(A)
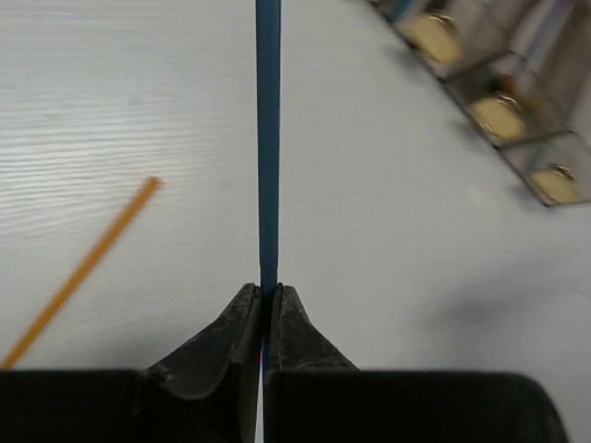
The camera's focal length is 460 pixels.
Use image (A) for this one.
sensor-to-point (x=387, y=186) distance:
34 cm
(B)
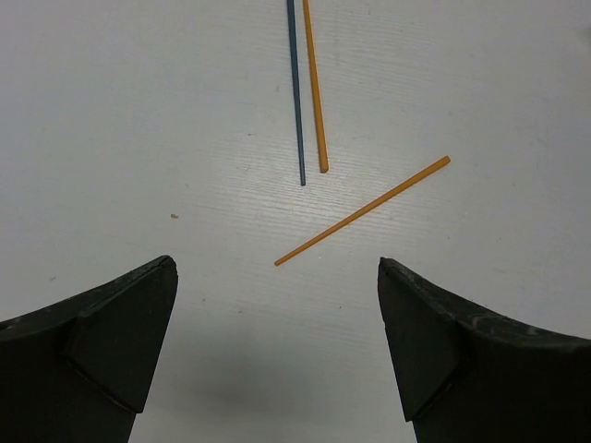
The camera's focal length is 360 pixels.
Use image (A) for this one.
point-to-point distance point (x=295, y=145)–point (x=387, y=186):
8 cm
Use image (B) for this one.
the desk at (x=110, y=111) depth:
33 cm
